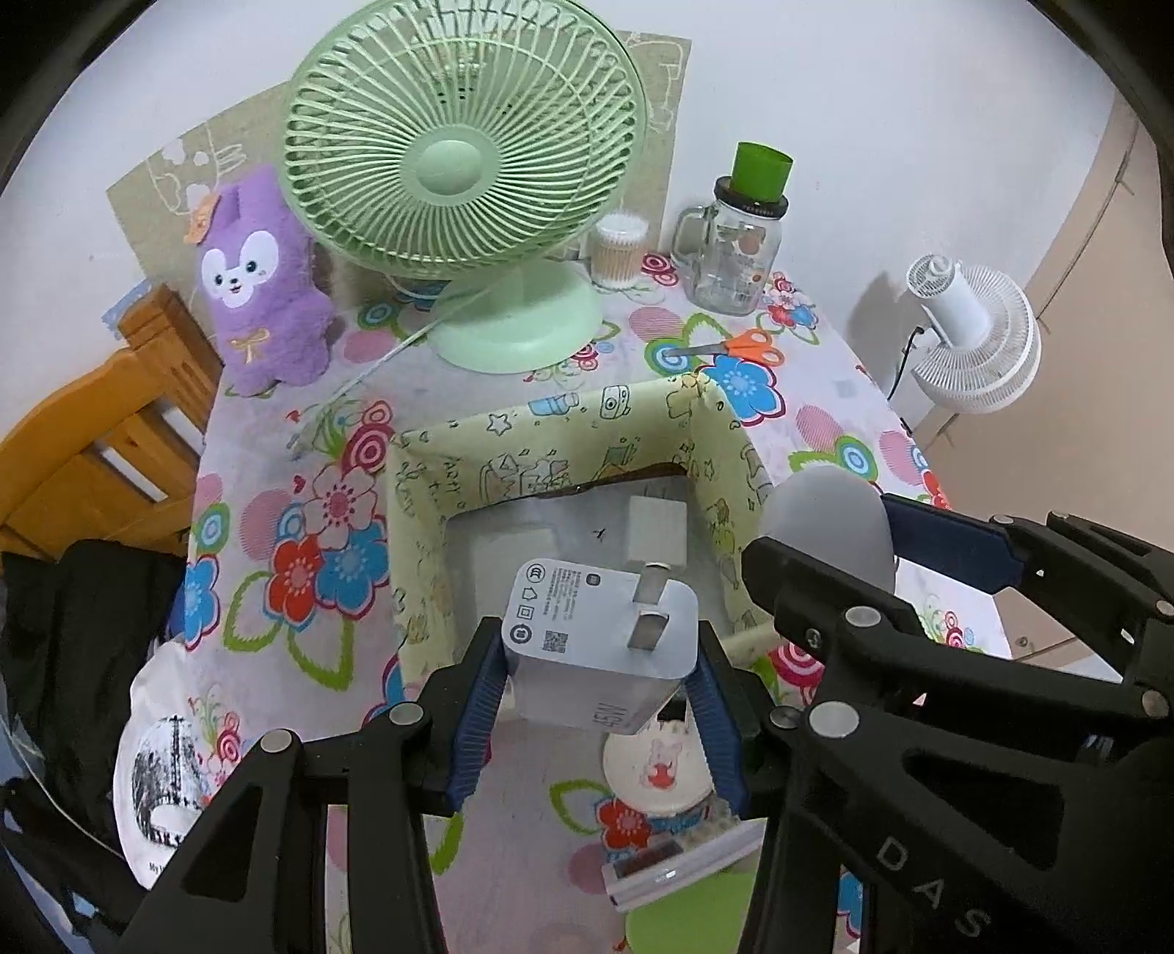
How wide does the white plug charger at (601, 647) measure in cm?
4.4
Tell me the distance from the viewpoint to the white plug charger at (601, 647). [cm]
9.7
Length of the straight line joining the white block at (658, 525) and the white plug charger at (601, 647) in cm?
19.1
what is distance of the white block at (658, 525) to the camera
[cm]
28.3
